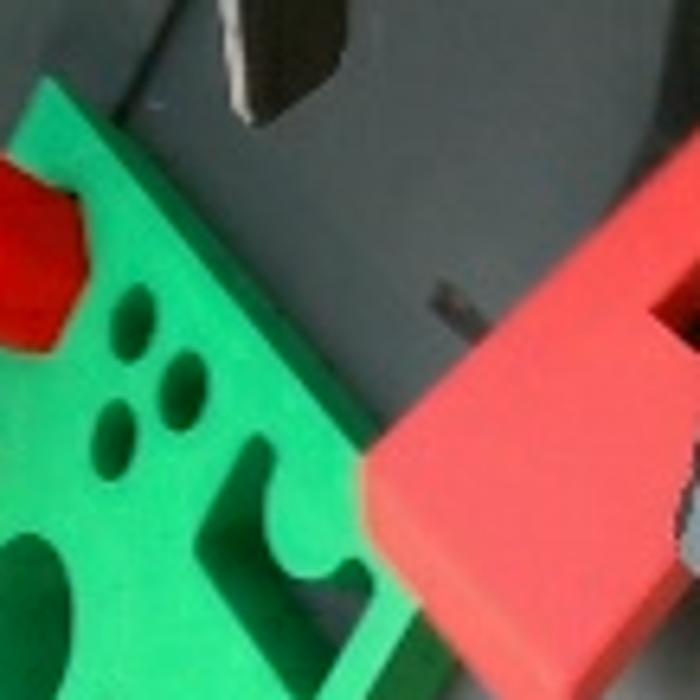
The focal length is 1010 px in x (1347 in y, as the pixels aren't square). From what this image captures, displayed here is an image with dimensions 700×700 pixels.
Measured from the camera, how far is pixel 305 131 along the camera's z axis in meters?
0.405

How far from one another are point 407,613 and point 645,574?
9.4 centimetres

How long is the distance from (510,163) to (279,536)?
0.422 ft

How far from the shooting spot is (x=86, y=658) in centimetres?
34.5

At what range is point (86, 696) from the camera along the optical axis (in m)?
0.342

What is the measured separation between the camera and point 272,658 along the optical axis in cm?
31.5

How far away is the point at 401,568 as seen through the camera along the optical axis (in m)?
0.233

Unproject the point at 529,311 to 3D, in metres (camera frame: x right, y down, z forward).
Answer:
(0.045, -0.007, 0.250)

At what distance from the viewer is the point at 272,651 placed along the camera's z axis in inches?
12.48

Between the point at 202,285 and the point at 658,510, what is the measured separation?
182 millimetres

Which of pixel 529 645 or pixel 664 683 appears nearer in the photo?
pixel 529 645

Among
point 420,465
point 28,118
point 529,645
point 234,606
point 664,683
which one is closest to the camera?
point 529,645

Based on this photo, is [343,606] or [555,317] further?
[343,606]

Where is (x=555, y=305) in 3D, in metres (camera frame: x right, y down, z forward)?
(0.052, -0.008, 0.251)

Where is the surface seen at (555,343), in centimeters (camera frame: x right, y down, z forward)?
(5.1, -0.1, 24.5)

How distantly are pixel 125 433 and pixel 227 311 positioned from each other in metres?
0.062

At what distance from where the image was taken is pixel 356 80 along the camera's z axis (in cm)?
39.7

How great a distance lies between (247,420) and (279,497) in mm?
24

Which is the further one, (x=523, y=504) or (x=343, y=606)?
(x=343, y=606)

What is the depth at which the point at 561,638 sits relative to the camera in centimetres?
20.3

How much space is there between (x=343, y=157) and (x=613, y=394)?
18.2cm

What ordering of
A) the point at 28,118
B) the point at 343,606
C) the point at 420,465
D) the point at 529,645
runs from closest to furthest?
the point at 529,645
the point at 420,465
the point at 343,606
the point at 28,118

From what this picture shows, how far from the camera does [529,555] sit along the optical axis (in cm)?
21.3
